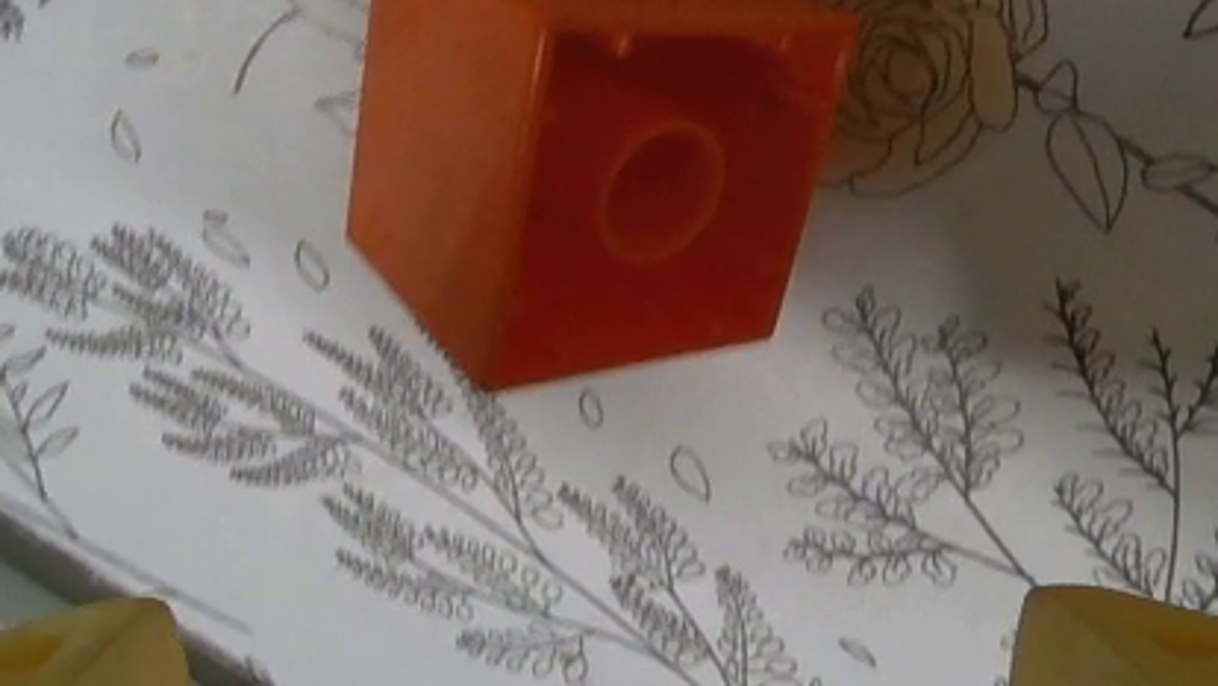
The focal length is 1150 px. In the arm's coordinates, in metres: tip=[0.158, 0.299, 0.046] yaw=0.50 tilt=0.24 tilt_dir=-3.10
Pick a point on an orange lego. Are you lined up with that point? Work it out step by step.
Orange lego: at (592, 136)
Going straight down, the gripper lands at: (664, 431)
Error right in the picture: about -0.002 m
Error up in the picture: about 0.041 m
Picture right, in the arm's axes = (cos(yaw), sin(yaw)) = (cos(0.50), sin(0.50)) = (0.878, 0.479)
Picture up, in the arm's axes = (-sin(yaw), cos(yaw)) = (-0.479, 0.878)
Move = error right * picture right + error up * picture up = -0.002 * (0.878, 0.479) + 0.041 * (-0.479, 0.878) = (-0.021, 0.035) m
Goal = tip + move = (0.158, 0.299) + (-0.021, 0.035) = (0.137, 0.334) m
Distance to move = sqrt((-0.021)^2 + 0.035^2) = 0.041 m
Lined up (within 0.02 m)? 0.041 >= 0.02, so no
